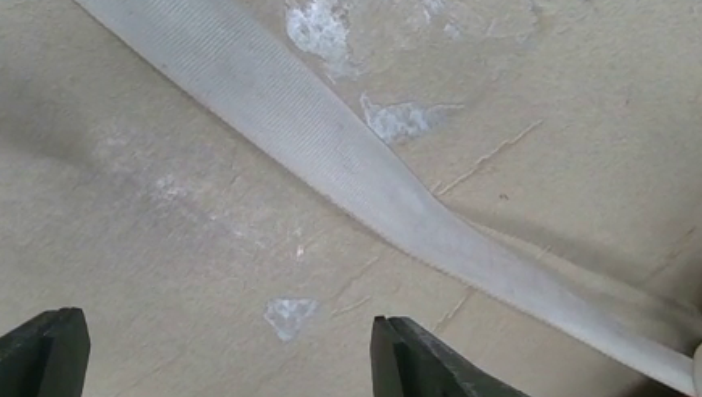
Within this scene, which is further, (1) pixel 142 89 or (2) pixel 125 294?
(2) pixel 125 294

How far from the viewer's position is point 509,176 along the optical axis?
0.720 feet

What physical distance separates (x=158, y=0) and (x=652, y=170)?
0.164m

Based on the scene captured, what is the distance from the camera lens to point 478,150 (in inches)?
8.30

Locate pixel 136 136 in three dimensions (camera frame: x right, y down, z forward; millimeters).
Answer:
(-56, -16, 175)

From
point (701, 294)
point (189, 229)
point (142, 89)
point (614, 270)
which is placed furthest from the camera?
point (701, 294)

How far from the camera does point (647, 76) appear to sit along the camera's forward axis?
21.6 centimetres

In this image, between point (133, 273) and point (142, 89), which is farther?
point (133, 273)

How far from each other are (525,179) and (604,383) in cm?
11.1

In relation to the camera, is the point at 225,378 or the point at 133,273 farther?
the point at 225,378

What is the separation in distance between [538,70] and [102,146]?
4.79 inches

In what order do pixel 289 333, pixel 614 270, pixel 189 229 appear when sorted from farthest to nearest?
pixel 614 270 → pixel 289 333 → pixel 189 229

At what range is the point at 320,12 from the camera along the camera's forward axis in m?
0.175

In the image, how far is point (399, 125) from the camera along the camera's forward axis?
19.8cm

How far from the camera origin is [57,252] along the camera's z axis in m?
0.184

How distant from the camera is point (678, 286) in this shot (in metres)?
0.269

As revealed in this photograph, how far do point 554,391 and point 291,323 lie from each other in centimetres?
11.8

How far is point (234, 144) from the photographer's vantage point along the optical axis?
0.608 ft

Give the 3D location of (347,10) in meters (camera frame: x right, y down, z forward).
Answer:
(-0.002, -0.047, 0.177)

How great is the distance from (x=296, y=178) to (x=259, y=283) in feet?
0.120

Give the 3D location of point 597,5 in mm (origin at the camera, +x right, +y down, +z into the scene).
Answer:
(66, -52, 199)

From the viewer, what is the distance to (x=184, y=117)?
0.177 meters
